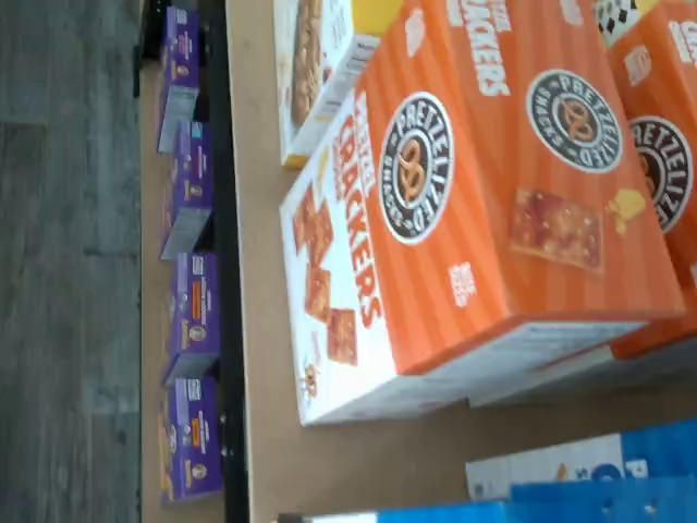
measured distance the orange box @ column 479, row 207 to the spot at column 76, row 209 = 105cm
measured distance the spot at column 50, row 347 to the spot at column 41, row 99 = 46cm
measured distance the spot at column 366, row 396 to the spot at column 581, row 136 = 14cm
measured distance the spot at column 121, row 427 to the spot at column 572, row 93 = 94cm
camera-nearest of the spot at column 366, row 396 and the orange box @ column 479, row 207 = The orange box @ column 479, row 207
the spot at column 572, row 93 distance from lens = 24cm
